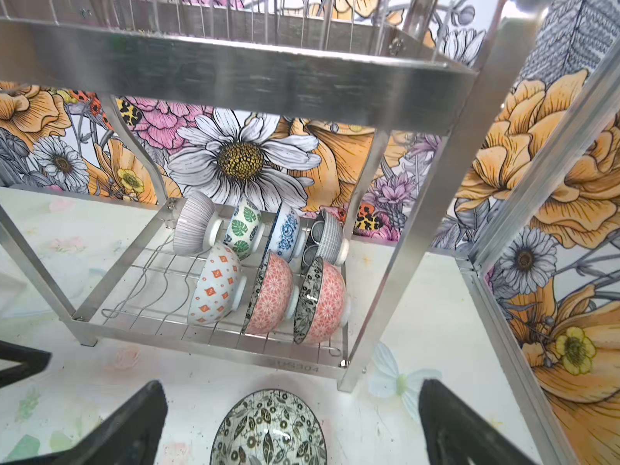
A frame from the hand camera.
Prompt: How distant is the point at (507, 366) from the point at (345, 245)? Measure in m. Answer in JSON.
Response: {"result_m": 0.318}

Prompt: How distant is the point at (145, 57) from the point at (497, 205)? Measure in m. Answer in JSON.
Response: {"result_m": 0.650}

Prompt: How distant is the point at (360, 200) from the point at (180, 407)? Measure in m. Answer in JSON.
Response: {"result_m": 0.398}

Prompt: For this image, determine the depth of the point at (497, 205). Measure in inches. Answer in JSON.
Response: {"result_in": 22.7}

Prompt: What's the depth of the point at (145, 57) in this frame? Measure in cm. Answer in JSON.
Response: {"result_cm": 13.9}

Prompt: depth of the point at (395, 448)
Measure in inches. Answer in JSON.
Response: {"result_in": 12.6}

